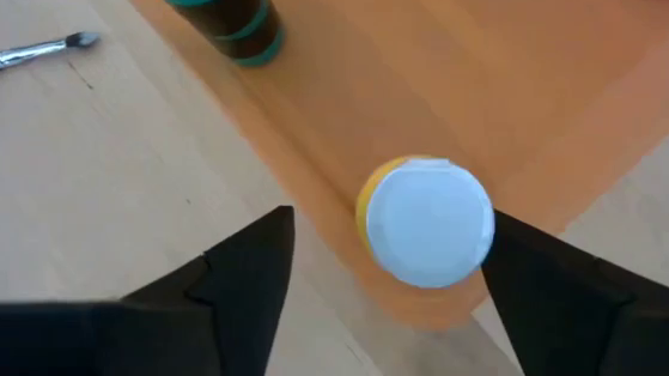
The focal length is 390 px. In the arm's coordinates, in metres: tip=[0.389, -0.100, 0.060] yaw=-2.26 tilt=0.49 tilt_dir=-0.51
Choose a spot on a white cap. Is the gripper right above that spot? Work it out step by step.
White cap: pixel (430, 220)
Going straight down, the gripper lands at: (390, 223)
Error right in the image ≈ 0.008 m
Error up in the image ≈ 0.001 m
Image right, in the arm's axes = (cos(yaw), sin(yaw)) = (cos(-2.26), sin(-2.26)) = (-0.636, -0.772)
Image up, in the arm's axes = (-sin(yaw), cos(yaw)) = (0.772, -0.636)
Move = error right * image right + error up * image up = 0.008 * (-0.636, -0.772) + 0.001 * (0.772, -0.636) = (-0.004, -0.007) m
Goal = tip + move = (0.389, -0.100) + (-0.004, -0.007) = (0.385, -0.107) m
Length of the move = sqrt((-0.004)^2 + (-0.007)^2) = 0.008 m
Lined up (within 0.02 m)? 0.008 < 0.02, so yes
